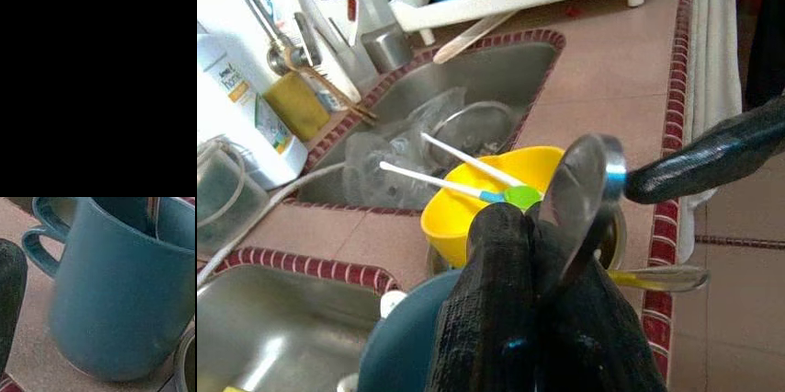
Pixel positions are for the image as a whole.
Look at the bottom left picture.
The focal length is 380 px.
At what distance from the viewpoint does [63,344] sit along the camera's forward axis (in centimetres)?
22.2

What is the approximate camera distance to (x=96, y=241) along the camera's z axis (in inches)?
7.19

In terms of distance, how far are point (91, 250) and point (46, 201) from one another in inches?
2.21

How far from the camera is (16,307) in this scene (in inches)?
3.82

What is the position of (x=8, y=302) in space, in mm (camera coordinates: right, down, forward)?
(-20, 2, 90)

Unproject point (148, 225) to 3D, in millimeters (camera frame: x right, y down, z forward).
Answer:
(26, -35, 191)

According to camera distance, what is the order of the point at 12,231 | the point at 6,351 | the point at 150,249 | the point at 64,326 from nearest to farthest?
the point at 6,351 < the point at 150,249 < the point at 64,326 < the point at 12,231

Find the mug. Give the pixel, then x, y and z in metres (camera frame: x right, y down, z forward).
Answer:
(128, 295), at (0.015, 0.000, 0.189)

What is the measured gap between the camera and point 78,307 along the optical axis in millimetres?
206

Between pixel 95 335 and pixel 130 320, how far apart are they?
2.1cm

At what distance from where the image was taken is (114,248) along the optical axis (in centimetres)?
17.9

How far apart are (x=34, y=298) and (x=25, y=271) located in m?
0.168

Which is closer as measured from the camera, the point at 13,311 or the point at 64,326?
the point at 13,311

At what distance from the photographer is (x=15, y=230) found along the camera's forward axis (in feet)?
1.110

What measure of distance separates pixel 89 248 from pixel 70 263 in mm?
19

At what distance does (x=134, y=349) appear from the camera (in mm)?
210

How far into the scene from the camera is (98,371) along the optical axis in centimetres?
22.0
